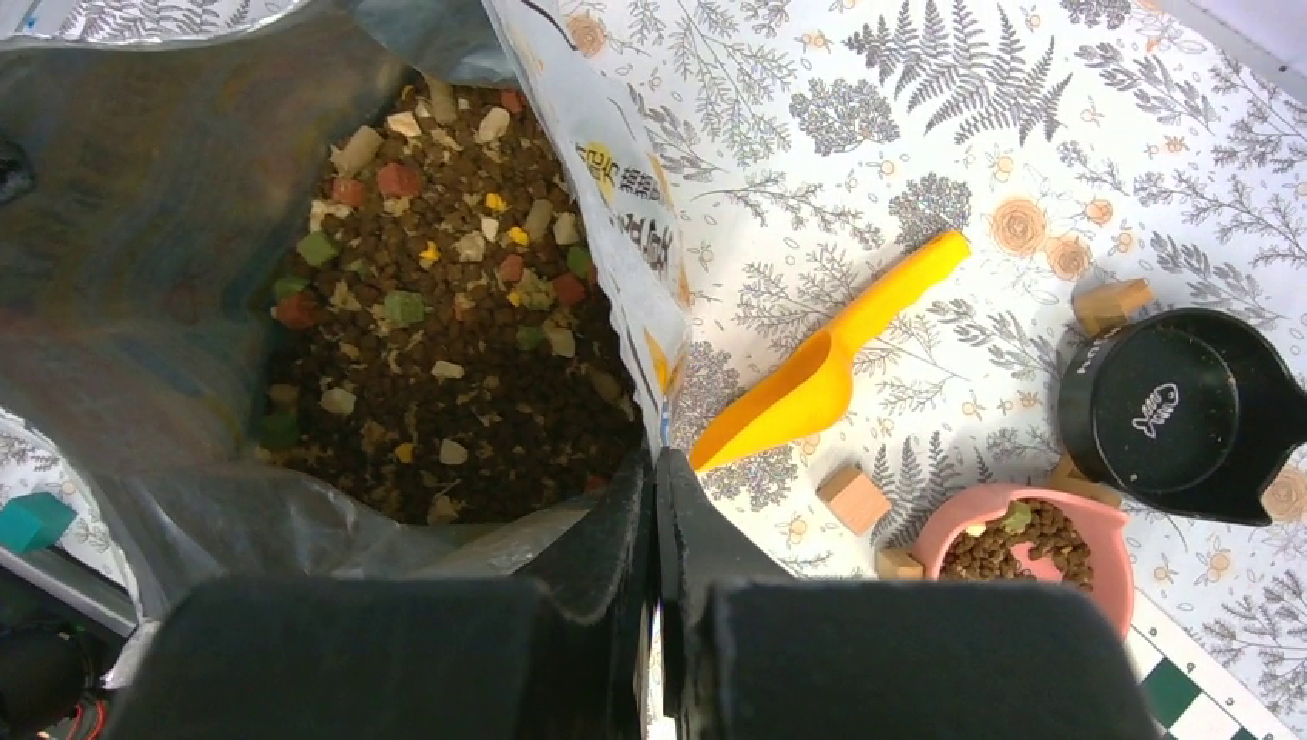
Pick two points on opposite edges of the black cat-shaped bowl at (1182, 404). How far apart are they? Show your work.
True span ≈ 12.5 cm
Opposite edges: (1142, 503), (1227, 315)
Apparent span = √((1227 - 1142)² + (503 - 315)²) = 206 px
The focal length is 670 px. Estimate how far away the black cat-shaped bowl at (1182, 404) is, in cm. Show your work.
Depth = focal length × true span / apparent span = 670 × 12.5 / 206 = 40.7 cm
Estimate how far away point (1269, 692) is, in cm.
45.7
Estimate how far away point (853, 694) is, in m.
0.030
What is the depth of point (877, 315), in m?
0.415
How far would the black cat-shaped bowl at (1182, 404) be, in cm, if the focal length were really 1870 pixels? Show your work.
Depth = focal length × true span / apparent span = 1870 × 12.5 / 206 = 113.5 cm
